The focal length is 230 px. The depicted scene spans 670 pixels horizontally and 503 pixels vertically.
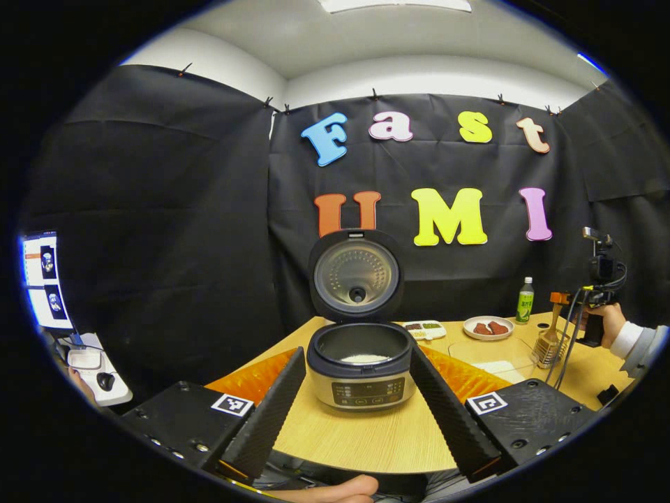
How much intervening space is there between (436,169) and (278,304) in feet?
3.552

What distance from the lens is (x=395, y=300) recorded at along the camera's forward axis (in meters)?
0.478

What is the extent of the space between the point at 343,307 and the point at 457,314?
0.649 metres

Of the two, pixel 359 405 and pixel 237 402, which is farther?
pixel 359 405

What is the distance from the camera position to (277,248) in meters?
1.086

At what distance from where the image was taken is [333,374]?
1.052 ft

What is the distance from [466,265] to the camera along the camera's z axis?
33.17 inches

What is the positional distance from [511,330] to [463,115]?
1192 millimetres

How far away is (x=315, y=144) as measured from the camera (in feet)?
3.470

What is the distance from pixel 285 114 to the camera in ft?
3.660

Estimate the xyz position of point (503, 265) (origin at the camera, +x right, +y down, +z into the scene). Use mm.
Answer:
(742, 68, 775)

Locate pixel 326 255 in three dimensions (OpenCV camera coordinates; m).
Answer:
(-0.019, 0.009, 0.478)

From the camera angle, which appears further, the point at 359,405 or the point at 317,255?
the point at 317,255

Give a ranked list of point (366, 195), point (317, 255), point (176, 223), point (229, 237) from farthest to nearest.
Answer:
point (366, 195) → point (229, 237) → point (176, 223) → point (317, 255)

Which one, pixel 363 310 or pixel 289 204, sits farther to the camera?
pixel 289 204

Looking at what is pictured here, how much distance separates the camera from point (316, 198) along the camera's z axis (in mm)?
1049

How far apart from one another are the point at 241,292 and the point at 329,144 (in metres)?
0.925

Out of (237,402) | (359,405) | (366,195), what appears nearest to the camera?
(237,402)

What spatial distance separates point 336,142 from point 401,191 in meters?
0.460

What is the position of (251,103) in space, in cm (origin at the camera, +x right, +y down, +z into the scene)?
(-50.6, -93.2, 90.8)

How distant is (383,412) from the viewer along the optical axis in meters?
0.321

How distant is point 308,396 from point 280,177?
1.069 metres

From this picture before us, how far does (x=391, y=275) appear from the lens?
477mm
